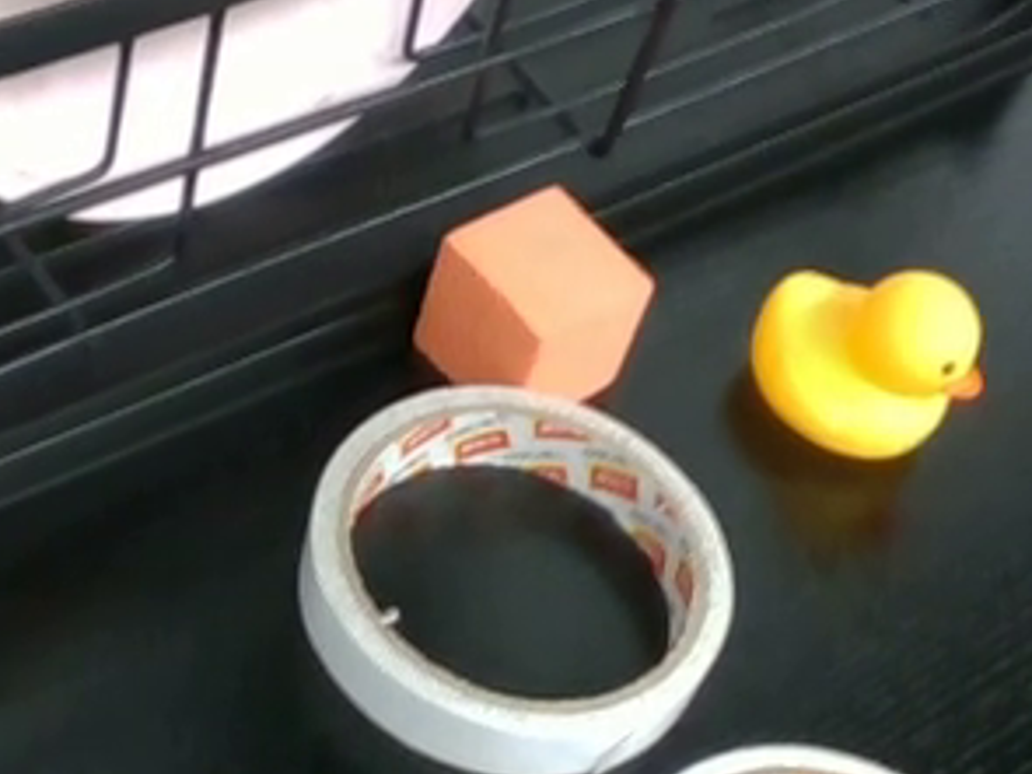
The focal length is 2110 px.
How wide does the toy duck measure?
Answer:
5.4 cm
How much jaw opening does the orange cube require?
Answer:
5.0 cm
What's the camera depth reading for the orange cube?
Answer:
48.9 cm
